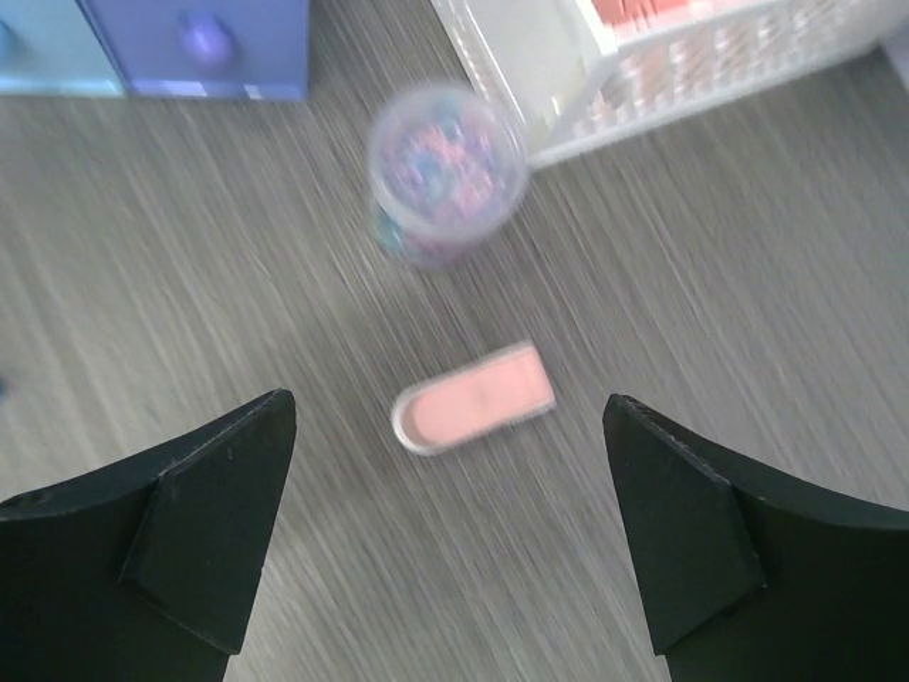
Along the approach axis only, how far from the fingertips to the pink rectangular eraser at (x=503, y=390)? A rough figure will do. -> The pink rectangular eraser at (x=503, y=390) is 4 cm ahead.
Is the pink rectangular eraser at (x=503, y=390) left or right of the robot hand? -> Right, I think.
